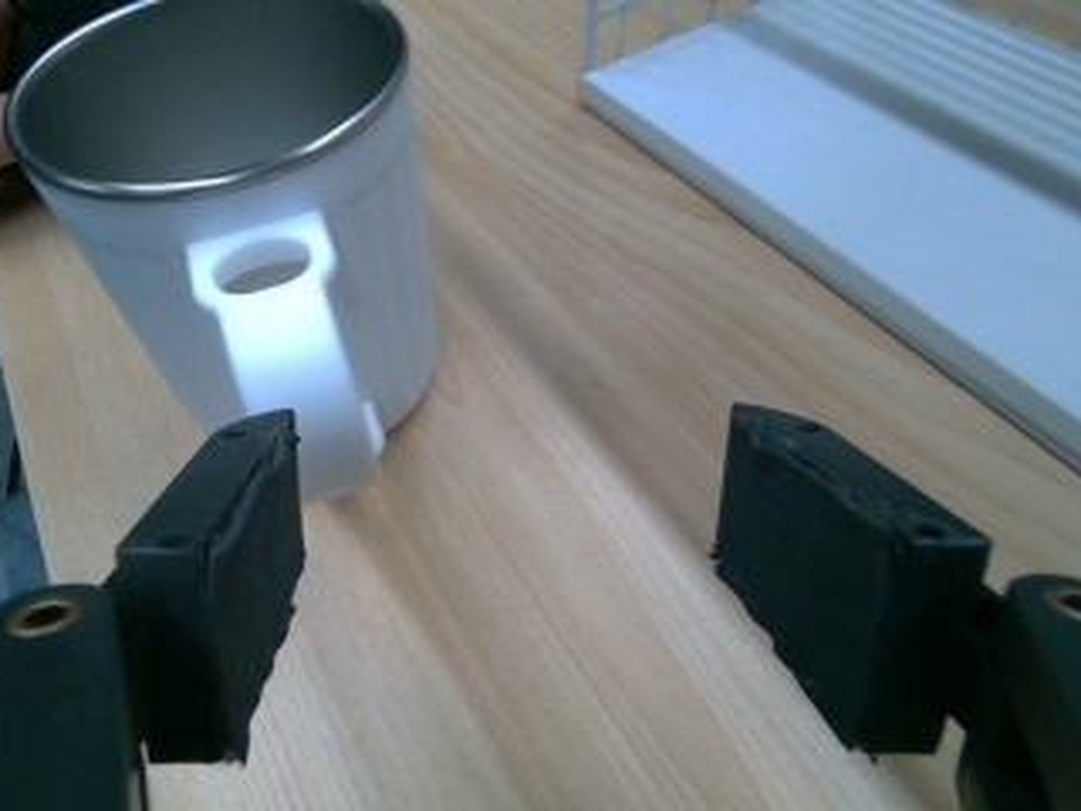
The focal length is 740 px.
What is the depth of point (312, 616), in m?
0.188
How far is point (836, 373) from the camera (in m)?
0.219
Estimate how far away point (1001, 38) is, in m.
0.288
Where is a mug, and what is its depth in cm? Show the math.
Location: (214, 113)
Edges: (93, 265), (422, 231)
Size in pixels = sqrt((422 - 93)**2 + (265 - 231)**2) = 331 px
True size ~ 7.2 cm
Distance = focal length * true size / size in pixels = 740 * 7.2 / 331 = 16.1 cm
